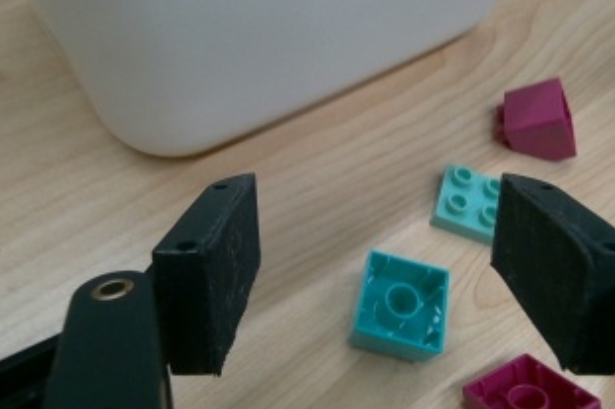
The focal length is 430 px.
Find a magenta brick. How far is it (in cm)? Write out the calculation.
Location: (538, 121)
Opposite edges: (525, 88), (543, 159)
Size in pixels = sqrt((543 - 525)^2 + (159 - 88)^2) = 73 px
True size: about 3.9 cm
Depth = focal length * true size / size in pixels = 430 * 3.9 / 73 = 23.0 cm
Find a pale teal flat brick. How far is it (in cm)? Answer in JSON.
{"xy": [465, 204], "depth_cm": 19.5}
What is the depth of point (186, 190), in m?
0.193
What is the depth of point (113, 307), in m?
0.063
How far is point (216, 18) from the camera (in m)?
0.142
